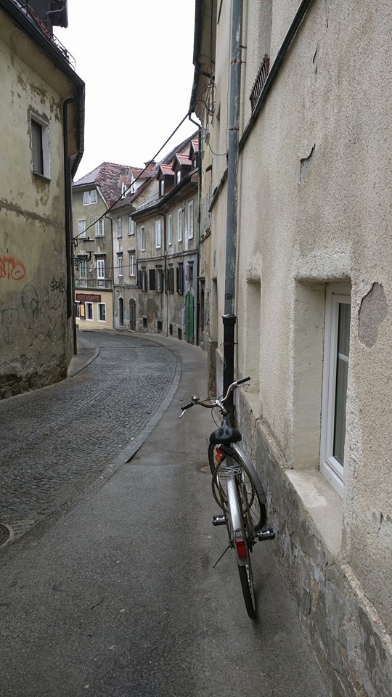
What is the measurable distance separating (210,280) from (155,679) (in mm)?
9524

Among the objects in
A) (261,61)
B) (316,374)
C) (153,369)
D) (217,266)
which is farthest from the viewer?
(153,369)

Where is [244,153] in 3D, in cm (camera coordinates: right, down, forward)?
(57, -231, 591)

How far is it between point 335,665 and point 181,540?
206 cm

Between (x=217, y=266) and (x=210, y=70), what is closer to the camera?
(x=217, y=266)

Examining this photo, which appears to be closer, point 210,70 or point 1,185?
point 1,185

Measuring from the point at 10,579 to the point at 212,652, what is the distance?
1.66 metres

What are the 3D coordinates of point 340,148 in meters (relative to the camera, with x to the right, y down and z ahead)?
(0.66, -0.92, 2.30)

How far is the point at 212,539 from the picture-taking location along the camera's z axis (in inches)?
167

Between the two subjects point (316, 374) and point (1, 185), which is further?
point (1, 185)

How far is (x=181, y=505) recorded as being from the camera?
4957mm

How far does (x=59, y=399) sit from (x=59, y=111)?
720 cm

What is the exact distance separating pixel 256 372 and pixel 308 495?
3.04m

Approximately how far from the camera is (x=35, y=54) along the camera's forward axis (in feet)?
33.8

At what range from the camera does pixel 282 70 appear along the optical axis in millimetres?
3639

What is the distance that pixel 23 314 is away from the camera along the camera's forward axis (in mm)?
10555

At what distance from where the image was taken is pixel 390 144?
68.7 inches

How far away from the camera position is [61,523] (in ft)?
15.1

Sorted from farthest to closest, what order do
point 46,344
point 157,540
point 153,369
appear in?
point 153,369 → point 46,344 → point 157,540

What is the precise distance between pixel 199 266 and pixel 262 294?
19022 millimetres

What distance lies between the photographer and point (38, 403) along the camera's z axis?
9.72 metres

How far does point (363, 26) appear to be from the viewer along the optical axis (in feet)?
6.60

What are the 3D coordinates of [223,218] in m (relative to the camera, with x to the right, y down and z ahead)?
(0.46, -2.20, 8.49)
